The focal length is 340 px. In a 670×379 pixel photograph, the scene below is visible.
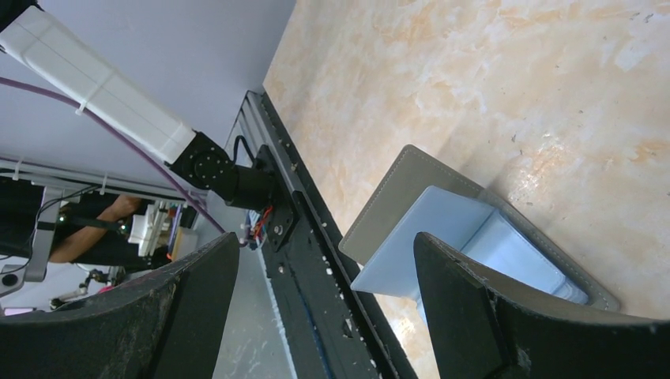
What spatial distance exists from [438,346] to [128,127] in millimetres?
414

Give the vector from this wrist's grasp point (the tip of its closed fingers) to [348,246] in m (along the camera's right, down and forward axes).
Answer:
(0.014, 0.022, 0.116)

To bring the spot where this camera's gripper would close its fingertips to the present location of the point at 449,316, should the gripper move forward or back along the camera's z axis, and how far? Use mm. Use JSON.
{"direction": "back", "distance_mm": 44}

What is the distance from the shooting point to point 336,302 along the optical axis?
358 mm

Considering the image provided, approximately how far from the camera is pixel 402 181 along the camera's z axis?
238mm

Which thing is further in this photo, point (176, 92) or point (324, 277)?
point (176, 92)

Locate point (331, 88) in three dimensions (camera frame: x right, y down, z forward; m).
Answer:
(-0.005, -0.135, 0.448)

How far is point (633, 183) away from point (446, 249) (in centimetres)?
13.0

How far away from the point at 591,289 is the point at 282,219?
14.17 inches

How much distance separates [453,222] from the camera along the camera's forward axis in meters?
0.226

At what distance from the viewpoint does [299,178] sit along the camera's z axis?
1.600ft

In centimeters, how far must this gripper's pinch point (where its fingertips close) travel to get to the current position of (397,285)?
12.3

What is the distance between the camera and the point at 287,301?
1.413 ft

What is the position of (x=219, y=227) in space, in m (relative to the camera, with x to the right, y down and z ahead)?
(-0.236, 0.072, 0.695)

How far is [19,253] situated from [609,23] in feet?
3.197

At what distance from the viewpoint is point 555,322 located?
57mm

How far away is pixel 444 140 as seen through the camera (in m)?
0.279

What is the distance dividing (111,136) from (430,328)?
30.29 inches

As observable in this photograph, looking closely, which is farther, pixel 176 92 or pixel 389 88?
pixel 176 92

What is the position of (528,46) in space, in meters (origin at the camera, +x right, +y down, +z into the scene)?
(0.133, -0.100, 0.233)

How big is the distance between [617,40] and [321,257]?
12.35 inches

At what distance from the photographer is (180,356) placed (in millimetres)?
91

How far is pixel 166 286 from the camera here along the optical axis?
0.281 feet

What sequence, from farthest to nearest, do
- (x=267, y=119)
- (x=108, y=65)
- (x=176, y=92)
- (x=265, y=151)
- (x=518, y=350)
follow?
(x=176, y=92)
(x=267, y=119)
(x=265, y=151)
(x=108, y=65)
(x=518, y=350)

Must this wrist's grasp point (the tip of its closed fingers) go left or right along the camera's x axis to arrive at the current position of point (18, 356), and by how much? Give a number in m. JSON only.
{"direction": "left", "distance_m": 0.040}

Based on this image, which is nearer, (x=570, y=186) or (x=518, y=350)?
(x=518, y=350)

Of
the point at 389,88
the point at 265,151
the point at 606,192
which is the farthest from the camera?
the point at 265,151
